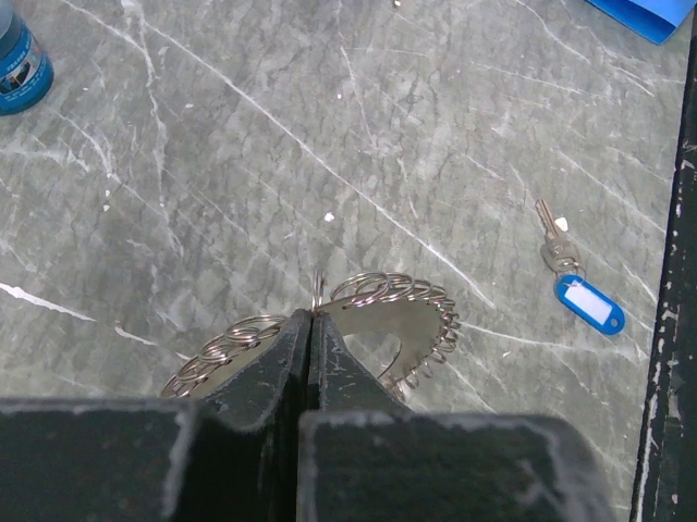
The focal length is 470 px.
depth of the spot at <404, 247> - 0.310 m
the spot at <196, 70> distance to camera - 0.343 m
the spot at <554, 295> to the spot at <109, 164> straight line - 0.308 m
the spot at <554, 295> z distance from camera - 0.309 m
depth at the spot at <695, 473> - 0.277 m
